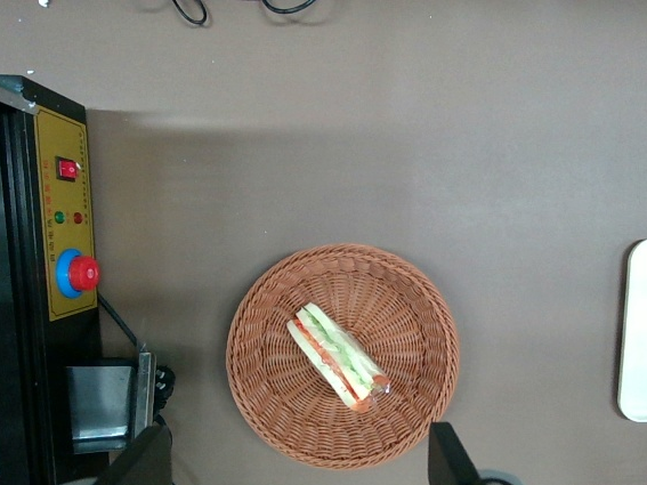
Measured horizontally, which is nearer the right border of the photo: the red button at 86,273 or the sandwich? The sandwich.
If a robot mixed up left and right and fetched what it thought was the left one of the red button at 86,273 and the sandwich in this image, which would it bring, the red button at 86,273 or the sandwich? The sandwich.
Ranked by vertical place in the image, with rank 1 nearest the top edge, which of the sandwich or the red button at 86,273 has the lower-numbered rank? The red button.
In a top-to-bottom list of what's in the photo, would the red button at 86,273 be placed after the sandwich? No.
